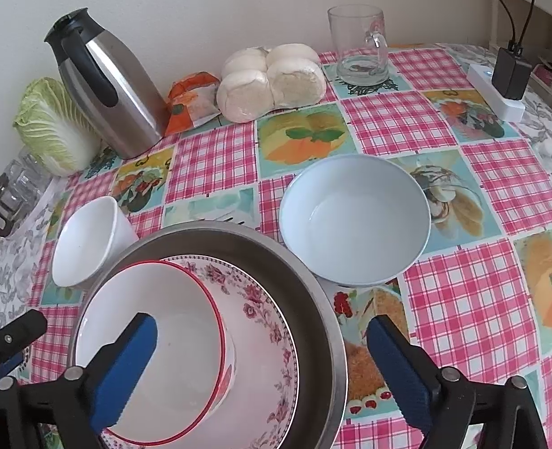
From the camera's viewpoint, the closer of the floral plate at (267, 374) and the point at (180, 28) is the floral plate at (267, 374).
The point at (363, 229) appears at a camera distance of 219mm.
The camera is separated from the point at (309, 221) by 228mm.
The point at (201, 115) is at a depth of 377mm.
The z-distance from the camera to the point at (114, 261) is 219mm.
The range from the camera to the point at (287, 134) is 334mm.
